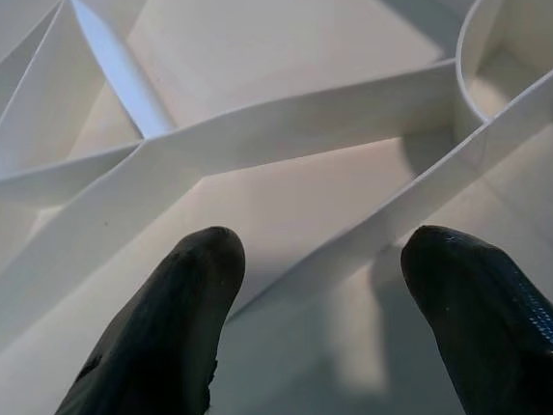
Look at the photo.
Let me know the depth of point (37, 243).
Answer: Around 159mm.
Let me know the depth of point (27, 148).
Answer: Around 186mm.
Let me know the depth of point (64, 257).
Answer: Around 160mm.
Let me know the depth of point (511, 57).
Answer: Around 124mm.
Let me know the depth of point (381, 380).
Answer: Around 105mm.
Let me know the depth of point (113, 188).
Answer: Around 152mm.
